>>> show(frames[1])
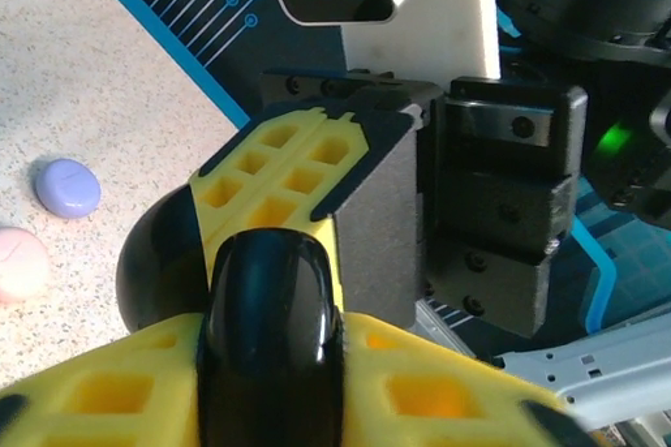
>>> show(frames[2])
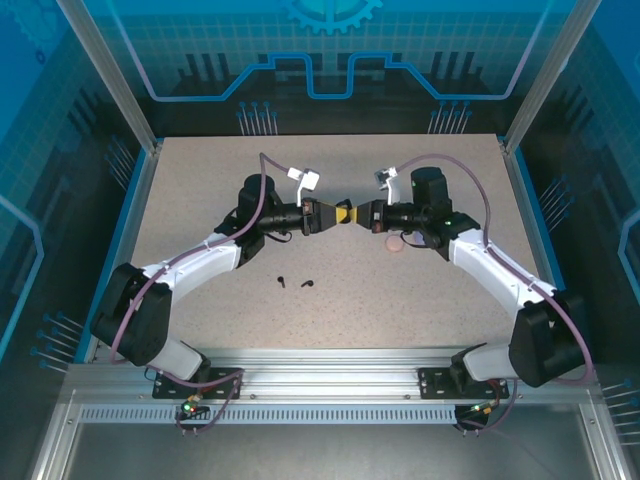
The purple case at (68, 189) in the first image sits 38 centimetres from the camera.
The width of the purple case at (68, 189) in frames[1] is 5 centimetres.
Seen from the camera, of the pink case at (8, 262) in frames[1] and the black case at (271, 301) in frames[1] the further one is the pink case.
